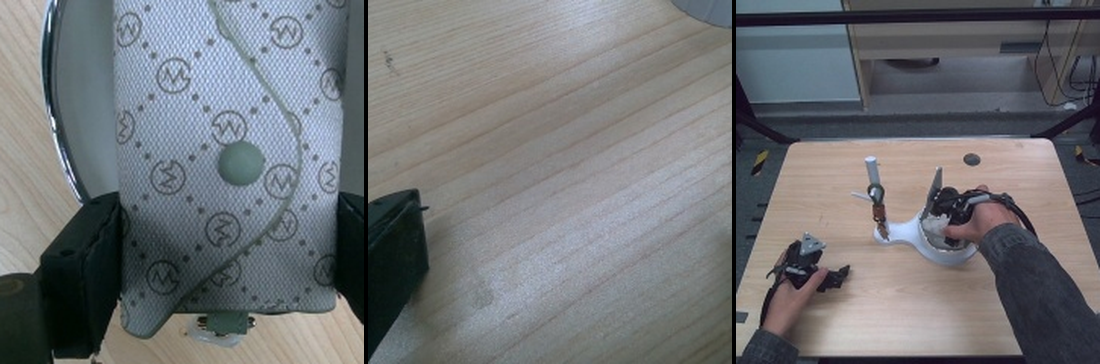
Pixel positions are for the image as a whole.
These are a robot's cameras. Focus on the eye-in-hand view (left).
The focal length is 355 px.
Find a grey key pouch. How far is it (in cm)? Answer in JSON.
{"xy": [230, 161], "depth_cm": 7.5}
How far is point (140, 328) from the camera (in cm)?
8.0
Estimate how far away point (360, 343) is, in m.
0.238
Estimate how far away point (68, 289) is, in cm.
6.4
